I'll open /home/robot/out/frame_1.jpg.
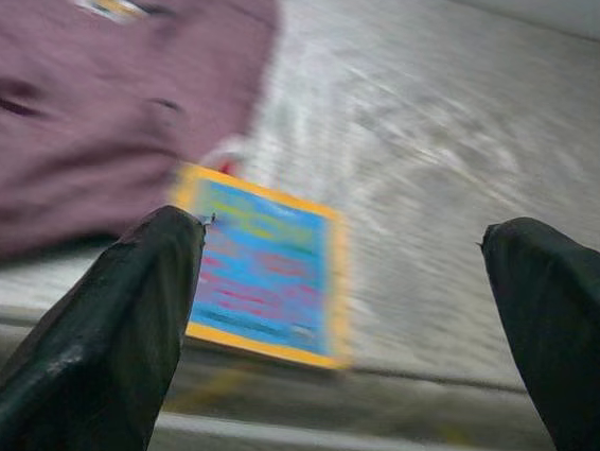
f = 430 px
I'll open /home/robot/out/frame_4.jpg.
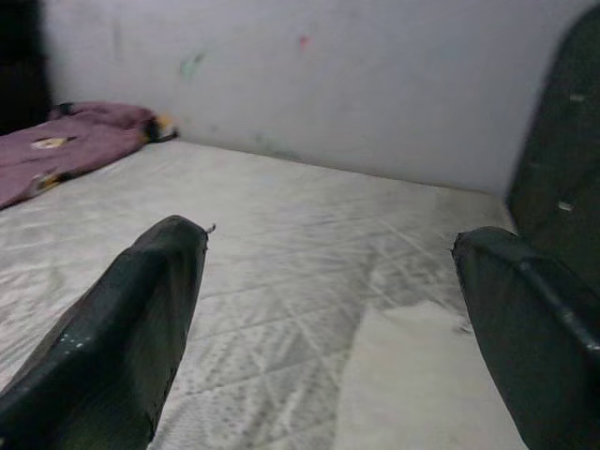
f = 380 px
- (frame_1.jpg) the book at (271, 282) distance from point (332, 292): 55mm
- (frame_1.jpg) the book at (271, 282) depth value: 360mm
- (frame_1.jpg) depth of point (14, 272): 328mm
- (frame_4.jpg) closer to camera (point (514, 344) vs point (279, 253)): point (514, 344)
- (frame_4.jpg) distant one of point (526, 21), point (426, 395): point (526, 21)
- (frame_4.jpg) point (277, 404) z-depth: 514mm
